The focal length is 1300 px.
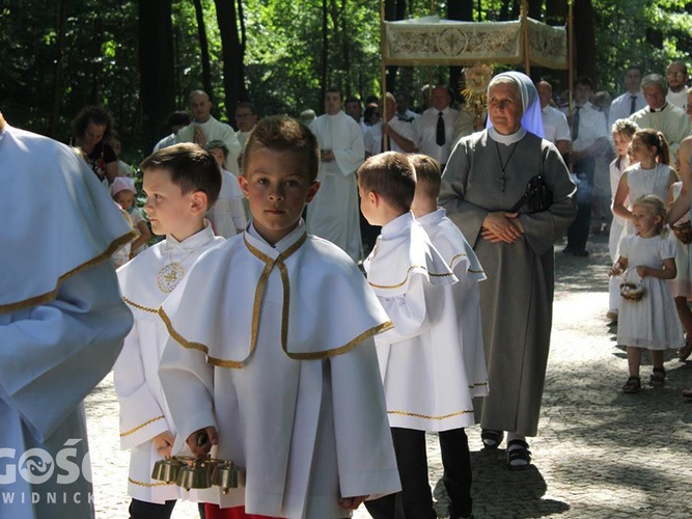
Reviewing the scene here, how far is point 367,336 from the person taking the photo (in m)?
4.05

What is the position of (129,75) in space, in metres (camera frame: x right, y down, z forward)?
(-5.53, -4.69, 33.02)

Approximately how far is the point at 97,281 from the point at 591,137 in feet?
60.0

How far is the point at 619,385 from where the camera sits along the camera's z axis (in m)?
9.76

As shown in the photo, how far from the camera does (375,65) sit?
43158 millimetres

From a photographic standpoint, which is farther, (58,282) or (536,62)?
(536,62)

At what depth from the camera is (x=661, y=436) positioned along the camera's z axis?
26.4 feet

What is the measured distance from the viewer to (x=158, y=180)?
5124 mm

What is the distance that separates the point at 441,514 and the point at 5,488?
11.8 feet

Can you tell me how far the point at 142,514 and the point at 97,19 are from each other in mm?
24679

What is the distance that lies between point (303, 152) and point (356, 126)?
1502 centimetres

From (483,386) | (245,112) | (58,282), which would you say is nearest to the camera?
(58,282)

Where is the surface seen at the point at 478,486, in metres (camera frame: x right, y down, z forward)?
(0.71, 1.22, 6.97)

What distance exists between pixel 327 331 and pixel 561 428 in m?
4.64

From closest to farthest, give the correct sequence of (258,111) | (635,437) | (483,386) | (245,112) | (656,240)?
(483,386), (635,437), (656,240), (245,112), (258,111)

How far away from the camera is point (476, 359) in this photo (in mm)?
6482

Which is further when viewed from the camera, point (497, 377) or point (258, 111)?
point (258, 111)

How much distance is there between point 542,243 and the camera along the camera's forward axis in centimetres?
750

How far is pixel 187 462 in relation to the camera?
388 cm

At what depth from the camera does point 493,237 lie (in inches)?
294

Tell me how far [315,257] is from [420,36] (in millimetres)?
14646

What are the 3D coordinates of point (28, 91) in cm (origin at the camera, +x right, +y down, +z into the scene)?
(-706, -373, 2881)
